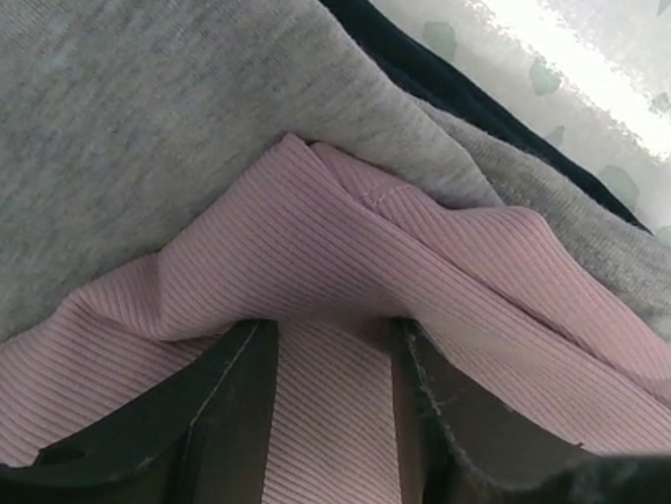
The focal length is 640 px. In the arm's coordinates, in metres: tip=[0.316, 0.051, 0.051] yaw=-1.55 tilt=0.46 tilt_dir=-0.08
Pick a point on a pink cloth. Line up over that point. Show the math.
Pink cloth: at (326, 246)
Spot straight below the gripper: (331, 323)
Error right in the image ≈ 0.000 m
Error up in the image ≈ 0.026 m
Image right, in the arm's axes = (cos(yaw), sin(yaw)) = (cos(-1.55), sin(-1.55)) = (0.021, -1.000)
Image up, in the arm's axes = (-sin(yaw), cos(yaw)) = (1.000, 0.021)
Move = error right · image right + error up · image up = 0.000 · (0.021, -1.000) + 0.026 · (1.000, 0.021) = (0.026, 0.001) m
Goal = tip + move = (0.316, 0.051) + (0.026, 0.001) = (0.342, 0.052) m
Length of the move = √(0.026² + 0.001²) = 0.026 m
Lined up before moving (within 0.02 m)? 0.026 ≥ 0.02, so no
